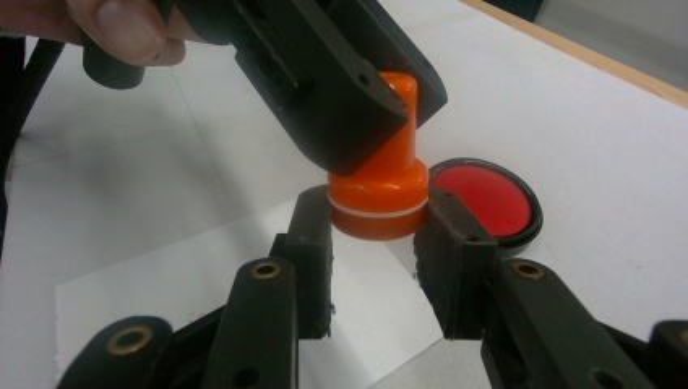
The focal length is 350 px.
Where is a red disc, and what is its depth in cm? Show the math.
Position in the image: (494, 196)
Edge pixels: (455, 165), (525, 228)
Apparent span = sqrt((525 - 455)**2 + (228 - 165)**2) = 94 px
Physical span ~ 5.4 cm
Distance from the camera = focal length * physical span / apparent span = 350 * 5.4 / 94 = 20.1 cm
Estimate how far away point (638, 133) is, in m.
0.280
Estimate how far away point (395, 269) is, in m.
0.178
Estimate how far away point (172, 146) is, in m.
0.233
